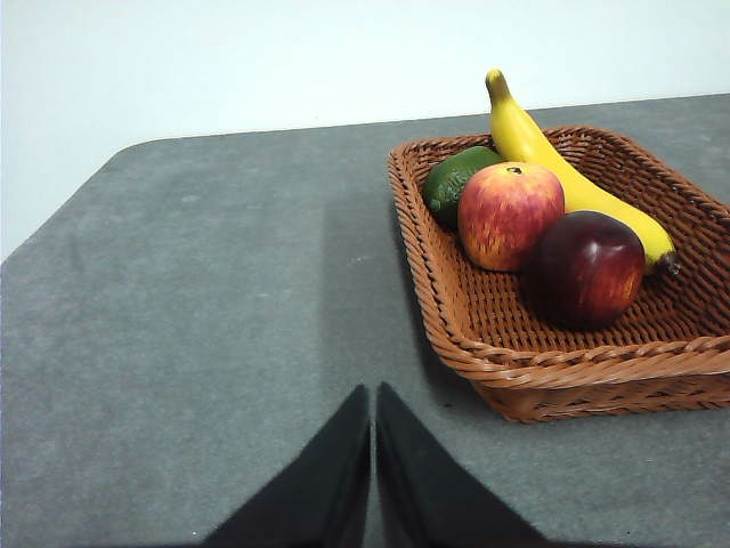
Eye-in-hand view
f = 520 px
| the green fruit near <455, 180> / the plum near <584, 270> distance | 13.9 cm. |
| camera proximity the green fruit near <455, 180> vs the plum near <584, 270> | The plum. |
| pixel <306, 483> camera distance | 8.0 cm. |
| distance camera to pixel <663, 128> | 62.5 cm. |
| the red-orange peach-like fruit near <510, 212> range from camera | 32.1 cm. |
